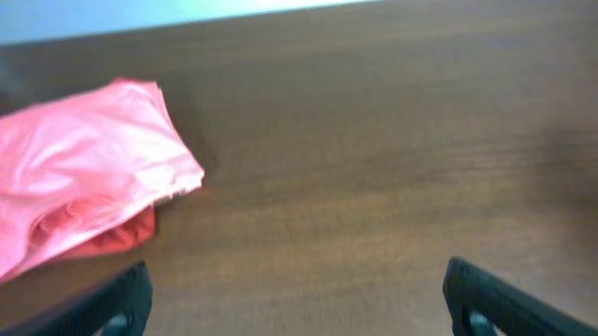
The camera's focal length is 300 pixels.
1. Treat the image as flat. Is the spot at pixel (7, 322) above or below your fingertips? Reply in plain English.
The spot at pixel (7, 322) appears below the fingertips in the image.
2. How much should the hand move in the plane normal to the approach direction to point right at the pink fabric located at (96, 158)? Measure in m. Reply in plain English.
Aligning the claw with the pink fabric located at (96, 158) in the gripper's frame takes 0.206 meters left and 0.053 meters down.
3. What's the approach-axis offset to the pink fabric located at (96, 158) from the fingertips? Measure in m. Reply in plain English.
Along the tool axis, the pink fabric sits beyond the tool tip by 0.207 meters.
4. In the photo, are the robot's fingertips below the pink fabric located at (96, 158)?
Yes.
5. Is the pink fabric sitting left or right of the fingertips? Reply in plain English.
To grasp the pink fabric, the jaws have to slide left.
